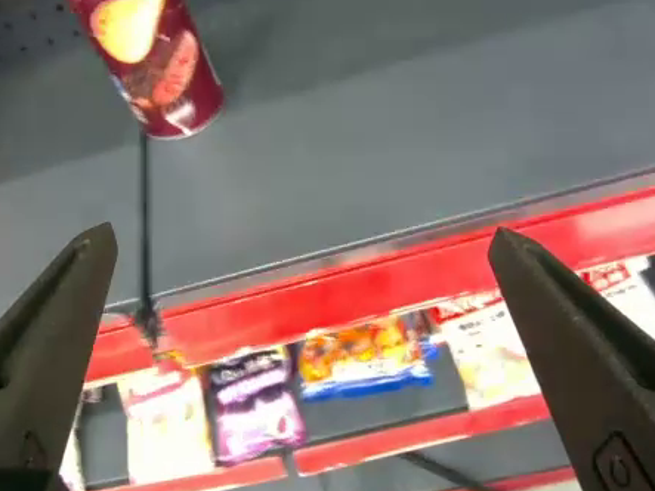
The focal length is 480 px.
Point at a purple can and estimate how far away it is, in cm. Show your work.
Position in the image: (153, 56)
Endpoints: (110, 72), (195, 25)
Size in the image = √((195 - 110)² + (72 - 25)²) = 97 px
Real size ≈ 6.0 cm
Depth = focal length · real size / size in the image = 480 · 6.0 / 97 = 29.7 cm
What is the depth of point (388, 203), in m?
0.266
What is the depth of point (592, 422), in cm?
8.7
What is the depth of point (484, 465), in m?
0.896
